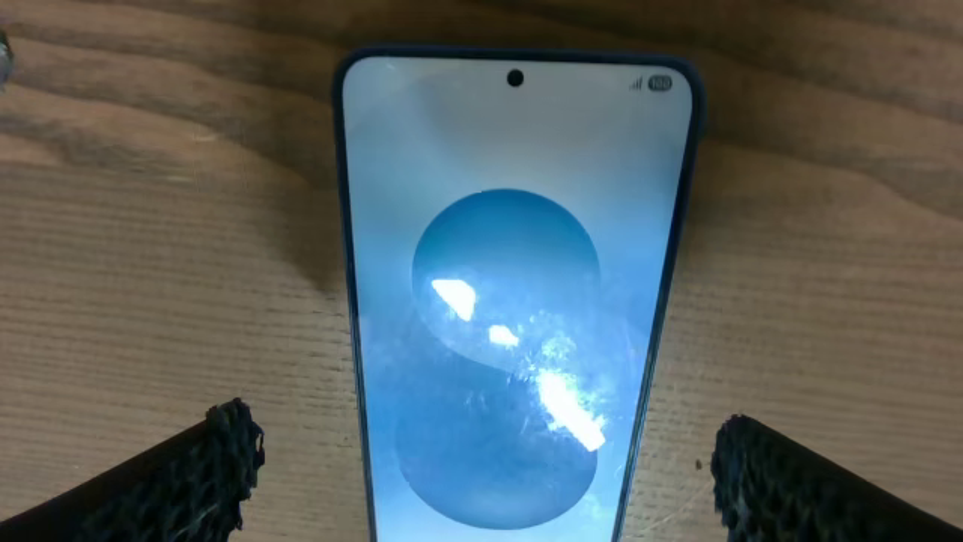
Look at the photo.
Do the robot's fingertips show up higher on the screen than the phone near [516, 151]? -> no
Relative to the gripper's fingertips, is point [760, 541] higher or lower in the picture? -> lower
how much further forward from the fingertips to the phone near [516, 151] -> 3.2 centimetres
